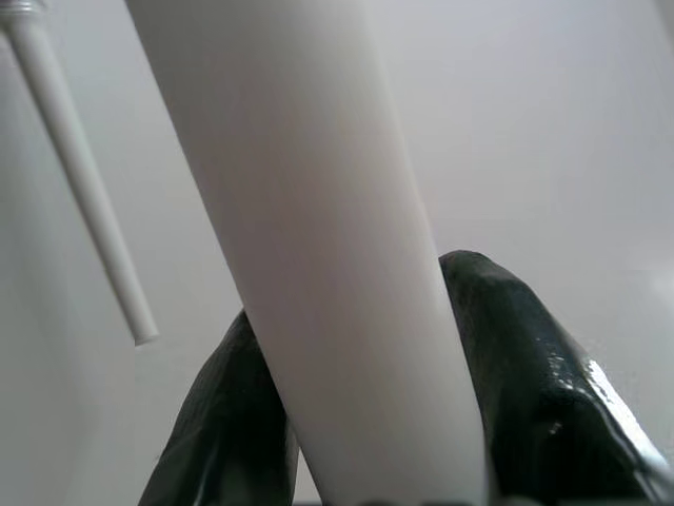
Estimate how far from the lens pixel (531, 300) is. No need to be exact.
0.07 m

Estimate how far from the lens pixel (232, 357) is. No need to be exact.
0.07 m

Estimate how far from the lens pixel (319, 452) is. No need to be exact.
0.06 m

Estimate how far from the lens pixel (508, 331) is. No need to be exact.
0.06 m

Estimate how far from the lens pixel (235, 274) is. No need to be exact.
0.06 m

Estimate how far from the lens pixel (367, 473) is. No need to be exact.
0.06 m

